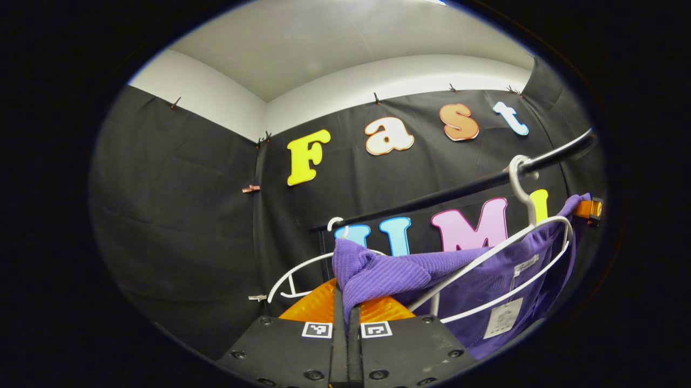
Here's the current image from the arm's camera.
Give me the range from the camera to the spot at pixel (481, 132). Answer in a sentence.
The spot at pixel (481, 132) sits about 559 millimeters away.
At what distance from the camera does the spot at pixel (456, 92) appear? Tell me briefly.
Around 659 millimeters.
Straight-line distance, the spot at pixel (222, 303) to the spot at pixel (289, 199)? Tell me briefly.
Looks like 744 millimeters.
How far does the camera sit from the spot at pixel (222, 303)? Answer in a sentence.
It's 526 millimeters away.
